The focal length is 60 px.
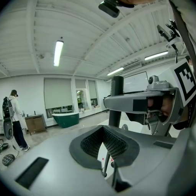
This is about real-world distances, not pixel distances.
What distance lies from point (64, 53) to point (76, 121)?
2.932 m

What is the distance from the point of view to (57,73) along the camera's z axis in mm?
2617

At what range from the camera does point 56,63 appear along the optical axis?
5.457ft

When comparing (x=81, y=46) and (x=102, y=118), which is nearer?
(x=81, y=46)

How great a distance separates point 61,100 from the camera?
2.946 m

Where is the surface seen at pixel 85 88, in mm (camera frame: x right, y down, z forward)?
(-872, -655, 3979)

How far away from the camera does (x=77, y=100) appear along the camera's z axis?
3442mm

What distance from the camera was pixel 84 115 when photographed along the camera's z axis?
359.4 centimetres

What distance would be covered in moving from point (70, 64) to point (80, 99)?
2124mm

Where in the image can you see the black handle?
(117, 86)

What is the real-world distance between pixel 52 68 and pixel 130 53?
385.6cm

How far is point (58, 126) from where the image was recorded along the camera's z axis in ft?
8.042

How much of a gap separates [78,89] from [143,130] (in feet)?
12.144

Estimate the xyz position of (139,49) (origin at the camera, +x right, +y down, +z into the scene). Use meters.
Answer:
(1.763, -2.118, 1.691)

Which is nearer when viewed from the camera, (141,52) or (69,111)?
(141,52)

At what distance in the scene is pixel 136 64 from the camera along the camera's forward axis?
2686mm

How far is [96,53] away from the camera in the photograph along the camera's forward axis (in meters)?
2.039

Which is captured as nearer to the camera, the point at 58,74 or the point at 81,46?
the point at 81,46
